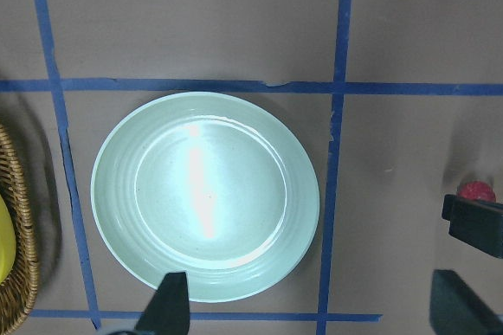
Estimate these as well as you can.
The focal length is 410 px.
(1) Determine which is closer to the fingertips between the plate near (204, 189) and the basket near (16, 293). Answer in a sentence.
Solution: The plate is the nearer one.
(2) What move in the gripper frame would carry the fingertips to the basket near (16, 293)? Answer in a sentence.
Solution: The gripper should go 26.9 cm left, 11.2 cm down and 20.3 cm forward.
